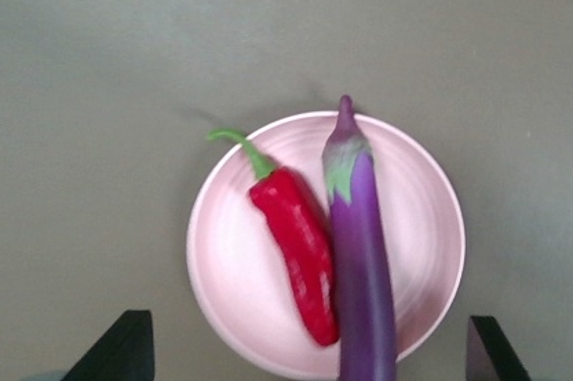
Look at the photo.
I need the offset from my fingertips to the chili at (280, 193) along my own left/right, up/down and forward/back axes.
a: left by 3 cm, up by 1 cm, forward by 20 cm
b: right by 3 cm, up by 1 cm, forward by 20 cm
a
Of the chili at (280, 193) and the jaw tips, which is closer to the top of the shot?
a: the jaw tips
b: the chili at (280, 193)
b
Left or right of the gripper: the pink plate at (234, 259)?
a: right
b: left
b
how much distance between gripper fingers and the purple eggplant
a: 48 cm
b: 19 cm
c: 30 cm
b
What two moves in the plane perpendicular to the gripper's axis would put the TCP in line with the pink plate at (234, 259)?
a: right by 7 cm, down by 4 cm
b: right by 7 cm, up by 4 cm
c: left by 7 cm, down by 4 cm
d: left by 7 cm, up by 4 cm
c
